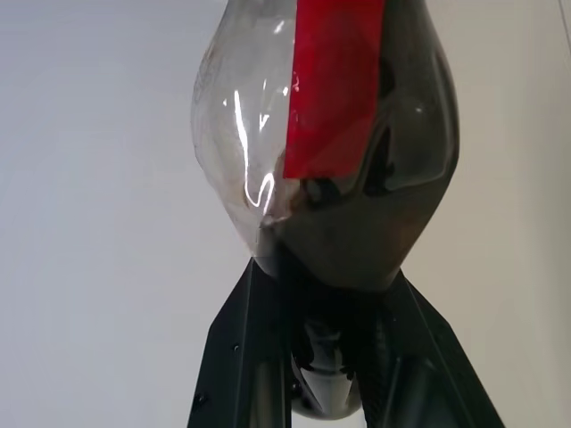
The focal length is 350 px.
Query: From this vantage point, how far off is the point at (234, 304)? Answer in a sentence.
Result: The distance from the camera to the point at (234, 304) is 6.8 cm.
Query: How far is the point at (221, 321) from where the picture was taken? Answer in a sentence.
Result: The z-distance from the camera to the point at (221, 321) is 6.6 cm.
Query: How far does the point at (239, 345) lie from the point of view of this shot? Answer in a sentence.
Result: The distance from the camera to the point at (239, 345) comes out to 6.2 cm.
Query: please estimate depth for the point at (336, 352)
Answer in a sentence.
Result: The camera sees the point at (336, 352) at a depth of 7.5 cm.
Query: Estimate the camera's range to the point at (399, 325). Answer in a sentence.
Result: The point at (399, 325) lies at roughly 6.4 cm from the camera.
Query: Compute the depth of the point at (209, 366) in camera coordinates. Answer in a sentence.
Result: Along the camera's viewing axis, the point at (209, 366) is 6.1 cm out.
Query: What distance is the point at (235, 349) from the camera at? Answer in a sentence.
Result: In this image, the depth of the point at (235, 349) is roughly 6.2 cm.
